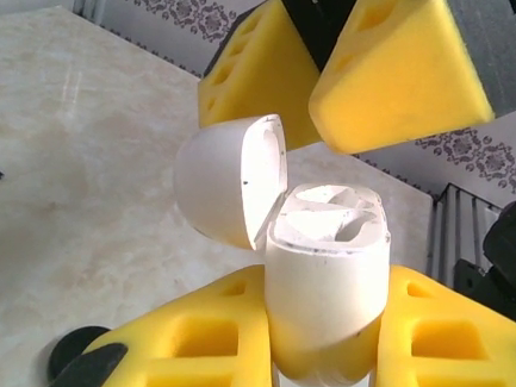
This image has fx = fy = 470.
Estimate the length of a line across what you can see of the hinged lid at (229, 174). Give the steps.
Actual span ≈ 2.2 cm
Endpoints: (227, 121), (234, 246)
Apparent span = √((234 - 227)² + (246 - 121)²) = 125 px
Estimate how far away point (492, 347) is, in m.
0.062
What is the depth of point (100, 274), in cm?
38.4
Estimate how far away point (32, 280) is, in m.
0.357
